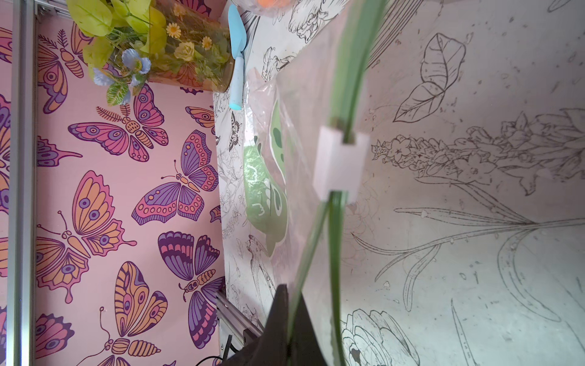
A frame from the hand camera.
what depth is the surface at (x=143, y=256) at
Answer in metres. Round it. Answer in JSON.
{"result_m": 0.54}
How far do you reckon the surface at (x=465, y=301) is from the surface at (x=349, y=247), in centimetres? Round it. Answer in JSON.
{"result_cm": 10}
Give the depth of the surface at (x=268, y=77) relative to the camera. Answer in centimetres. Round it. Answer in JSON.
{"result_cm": 36}
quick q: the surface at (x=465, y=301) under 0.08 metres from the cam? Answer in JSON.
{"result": false}
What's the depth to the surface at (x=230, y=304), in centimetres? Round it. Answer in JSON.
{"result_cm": 54}
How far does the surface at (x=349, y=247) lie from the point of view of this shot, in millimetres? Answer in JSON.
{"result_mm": 232}
